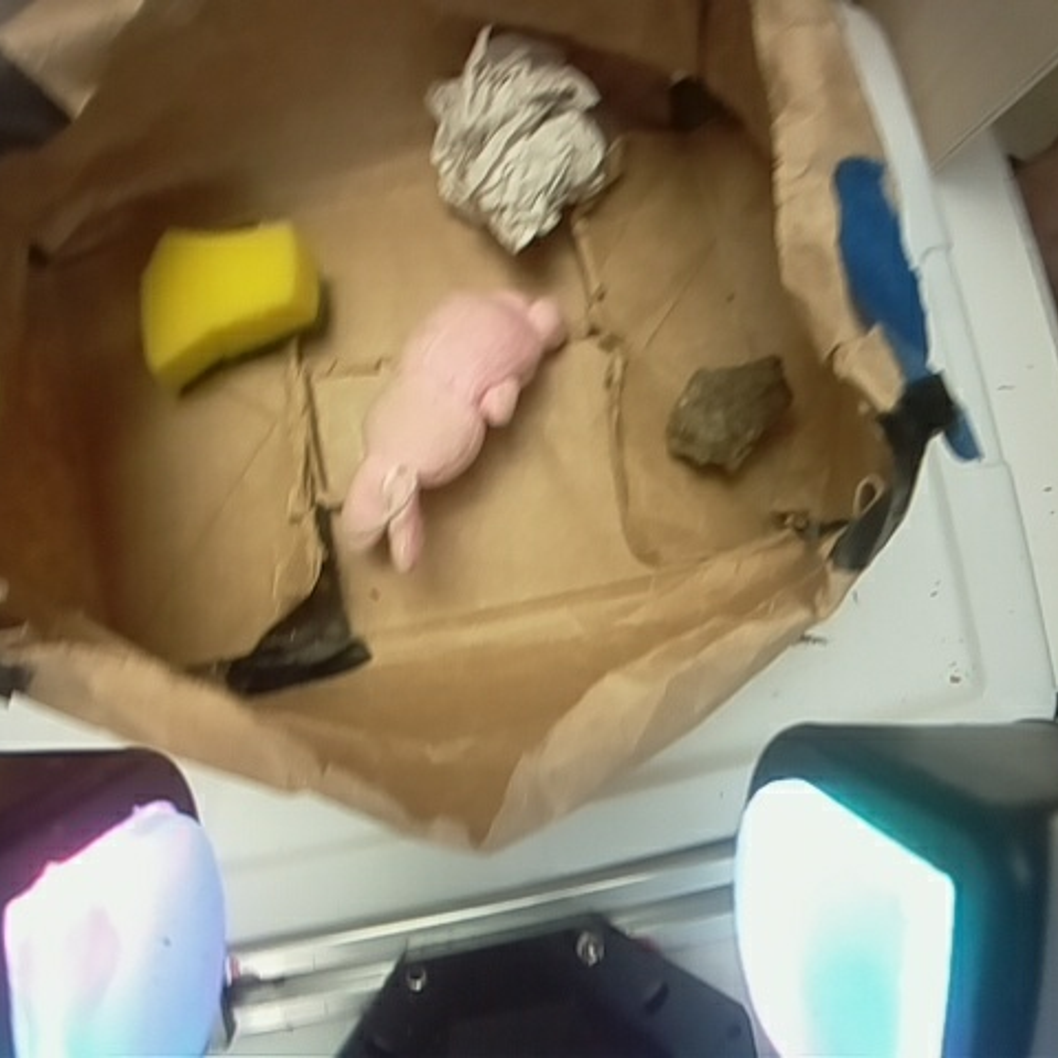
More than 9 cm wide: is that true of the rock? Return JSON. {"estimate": false}
